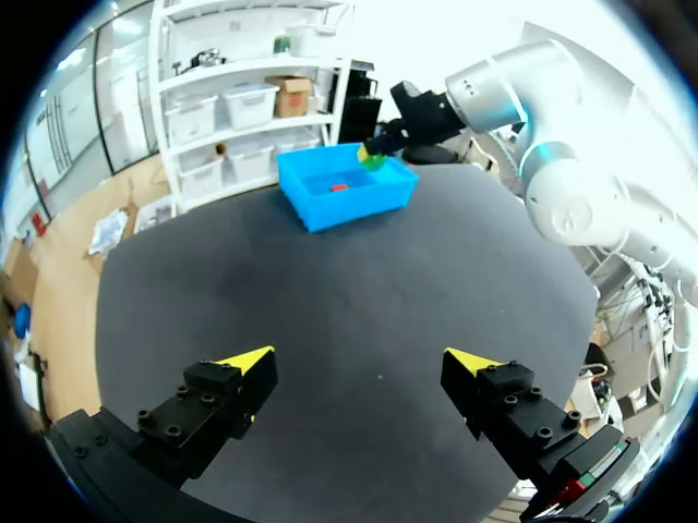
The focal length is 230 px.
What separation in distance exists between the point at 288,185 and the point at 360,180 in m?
0.182

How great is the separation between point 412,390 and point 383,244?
0.762 ft

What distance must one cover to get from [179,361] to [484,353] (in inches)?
16.21

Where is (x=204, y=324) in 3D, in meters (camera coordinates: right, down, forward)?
(-0.197, 0.073, 0.240)

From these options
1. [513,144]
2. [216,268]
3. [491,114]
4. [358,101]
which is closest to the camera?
[491,114]

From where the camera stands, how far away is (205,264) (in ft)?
0.956

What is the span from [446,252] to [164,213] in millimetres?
1631

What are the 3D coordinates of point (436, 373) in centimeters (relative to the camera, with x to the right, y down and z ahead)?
(9.9, 13.6, 26.0)

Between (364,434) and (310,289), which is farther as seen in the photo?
(310,289)

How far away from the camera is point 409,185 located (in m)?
0.416

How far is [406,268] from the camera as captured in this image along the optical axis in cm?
35.8

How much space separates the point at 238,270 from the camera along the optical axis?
0.979 feet

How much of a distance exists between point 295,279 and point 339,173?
298 millimetres

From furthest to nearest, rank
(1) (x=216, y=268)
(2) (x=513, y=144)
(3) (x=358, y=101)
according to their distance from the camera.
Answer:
(2) (x=513, y=144), (3) (x=358, y=101), (1) (x=216, y=268)

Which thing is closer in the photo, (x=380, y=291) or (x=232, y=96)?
(x=380, y=291)

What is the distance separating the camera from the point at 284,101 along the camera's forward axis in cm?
105.4

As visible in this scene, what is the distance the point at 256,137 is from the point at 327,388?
1645 millimetres

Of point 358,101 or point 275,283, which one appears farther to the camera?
point 358,101

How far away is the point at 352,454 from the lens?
0.185m

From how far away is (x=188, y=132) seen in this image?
32.51 inches

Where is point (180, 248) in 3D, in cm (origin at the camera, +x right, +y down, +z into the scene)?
(-29.3, -2.9, 29.5)

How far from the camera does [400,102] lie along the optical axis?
10.40 inches

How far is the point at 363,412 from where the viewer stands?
0.218 meters
